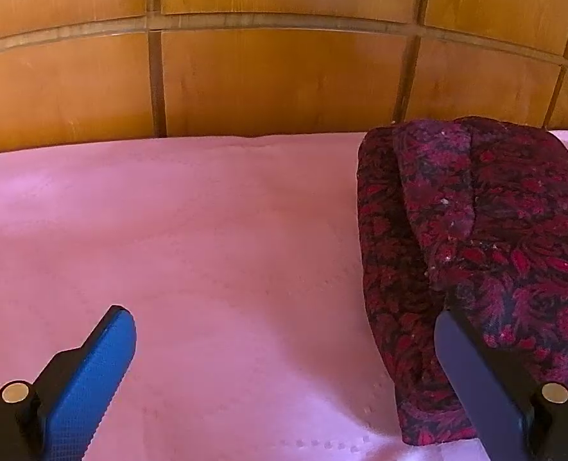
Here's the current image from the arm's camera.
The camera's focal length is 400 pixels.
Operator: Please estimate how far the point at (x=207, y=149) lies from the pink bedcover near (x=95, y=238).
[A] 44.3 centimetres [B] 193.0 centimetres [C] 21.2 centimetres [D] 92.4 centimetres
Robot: C
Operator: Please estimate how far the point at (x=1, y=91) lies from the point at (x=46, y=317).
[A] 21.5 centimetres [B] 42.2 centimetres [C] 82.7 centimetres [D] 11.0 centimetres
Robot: B
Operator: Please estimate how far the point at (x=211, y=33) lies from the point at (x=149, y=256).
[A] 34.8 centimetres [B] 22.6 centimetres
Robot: A
